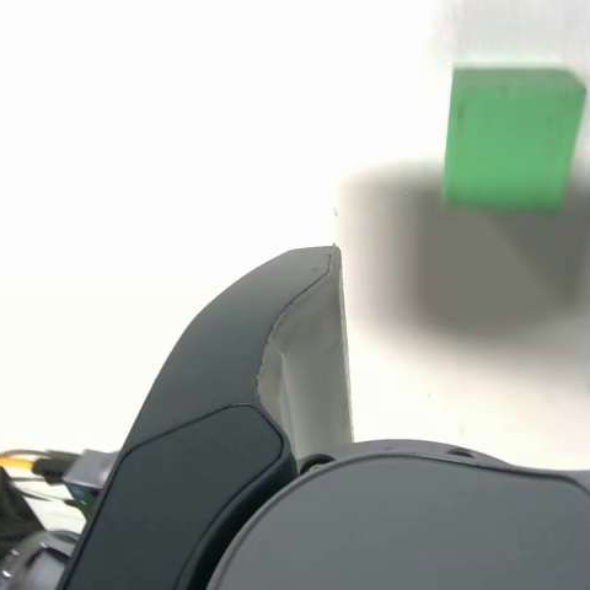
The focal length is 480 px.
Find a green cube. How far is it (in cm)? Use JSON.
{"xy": [513, 117], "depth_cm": 14.7}
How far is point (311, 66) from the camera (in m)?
0.189
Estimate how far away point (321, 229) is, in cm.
22.8
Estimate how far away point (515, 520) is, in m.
0.052
